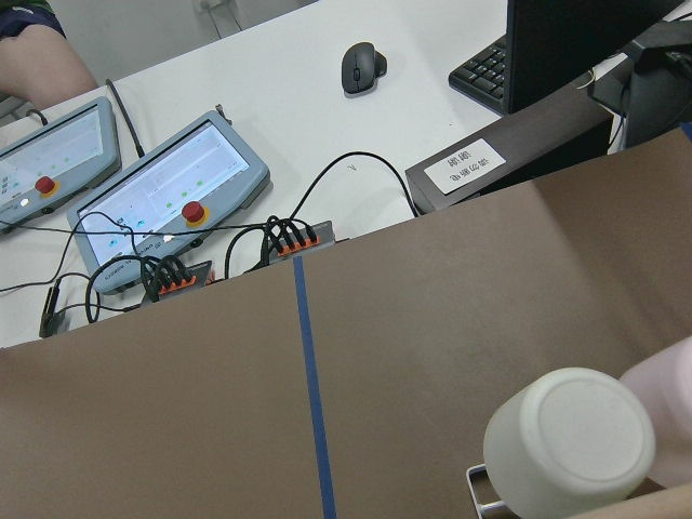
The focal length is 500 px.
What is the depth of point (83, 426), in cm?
48.7
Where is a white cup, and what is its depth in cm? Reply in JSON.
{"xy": [570, 443], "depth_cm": 22.0}
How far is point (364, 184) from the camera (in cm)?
70.0
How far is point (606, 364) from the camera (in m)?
0.383
